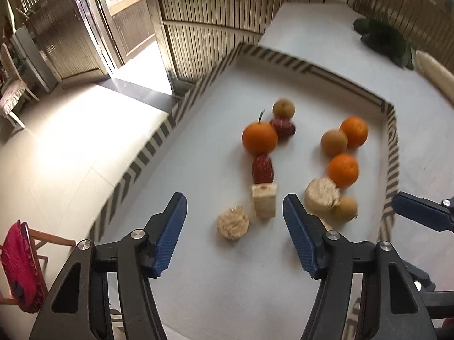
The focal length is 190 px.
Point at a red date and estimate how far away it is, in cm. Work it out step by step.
Location: (262, 168)
Edge pixels: (251, 169), (273, 168)
Size in pixels = √((273 − 251)² + (169 − 168)²) = 22 px
Actual size ≈ 1.9 cm
Distance from the camera = focal length × actual size / size in pixels = 190 × 1.9 / 22 = 16.4 cm
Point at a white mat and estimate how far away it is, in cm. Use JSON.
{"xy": [205, 276], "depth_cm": 13.5}
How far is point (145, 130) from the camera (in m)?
1.17
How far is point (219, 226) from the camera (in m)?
0.14
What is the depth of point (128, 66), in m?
1.53
